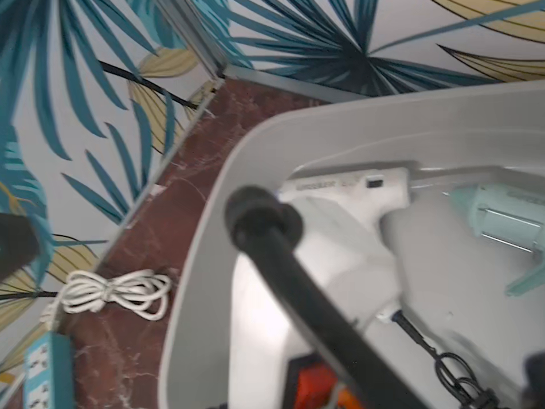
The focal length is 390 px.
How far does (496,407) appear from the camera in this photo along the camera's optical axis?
0.282 meters

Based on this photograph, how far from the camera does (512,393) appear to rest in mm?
301

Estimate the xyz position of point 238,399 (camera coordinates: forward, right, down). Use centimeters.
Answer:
(7.7, -0.7, 3.6)

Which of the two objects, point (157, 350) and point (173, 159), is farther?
point (173, 159)

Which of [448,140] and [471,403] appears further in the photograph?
[448,140]

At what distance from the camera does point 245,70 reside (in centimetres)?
65.3

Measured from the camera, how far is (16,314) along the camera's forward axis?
1.948 ft

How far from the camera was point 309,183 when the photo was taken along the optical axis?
1.386ft

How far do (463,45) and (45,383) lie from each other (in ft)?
1.955

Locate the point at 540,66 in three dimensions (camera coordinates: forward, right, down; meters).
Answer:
(0.338, 0.234, -0.112)

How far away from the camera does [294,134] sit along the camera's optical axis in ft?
1.399

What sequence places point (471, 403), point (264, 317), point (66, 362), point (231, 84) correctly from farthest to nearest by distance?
point (231, 84) → point (66, 362) → point (471, 403) → point (264, 317)

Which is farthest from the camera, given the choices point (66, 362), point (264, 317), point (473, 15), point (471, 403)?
point (66, 362)

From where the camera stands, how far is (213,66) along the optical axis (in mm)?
684

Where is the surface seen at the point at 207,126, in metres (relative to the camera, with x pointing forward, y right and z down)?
(0.612, -0.103, -0.115)

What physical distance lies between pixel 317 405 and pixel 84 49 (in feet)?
1.951

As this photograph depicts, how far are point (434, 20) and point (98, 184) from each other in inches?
20.55

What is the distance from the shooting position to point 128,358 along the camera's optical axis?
1.588 feet

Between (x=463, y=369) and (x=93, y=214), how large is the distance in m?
0.562

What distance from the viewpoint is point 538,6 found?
29.9cm

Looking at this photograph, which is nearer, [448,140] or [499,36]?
[499,36]

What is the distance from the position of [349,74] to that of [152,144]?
357 millimetres

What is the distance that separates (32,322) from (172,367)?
39.7 cm
